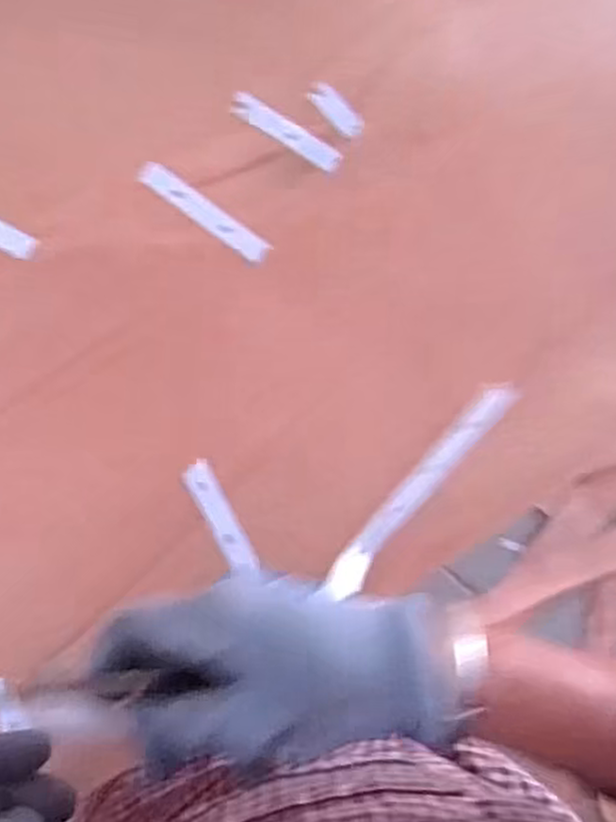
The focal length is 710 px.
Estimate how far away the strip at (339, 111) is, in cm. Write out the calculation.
Endpoints: (313, 86), (359, 135)
Actual size ~ 4.0 cm
Size in pixels = sqrt((359 - 313)**2 + (135 - 86)**2) = 67 px
Depth = focal length * actual size / size in pixels = 710 * 4.0 / 67 = 42.4 cm
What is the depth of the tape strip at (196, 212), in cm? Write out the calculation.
Endpoints: (142, 166), (265, 257)
Actual size ~ 8.7 cm
Size in pixels = sqrt((265 - 142)**2 + (257 - 166)**2) = 153 px
Depth = focal length * actual size / size in pixels = 710 * 8.7 / 153 = 40.4 cm
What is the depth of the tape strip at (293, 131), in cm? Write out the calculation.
Endpoints: (233, 98), (338, 165)
Actual size ~ 7.2 cm
Size in pixels = sqrt((338 - 233)**2 + (165 - 98)**2) = 125 px
Depth = focal length * actual size / size in pixels = 710 * 7.2 / 125 = 40.9 cm
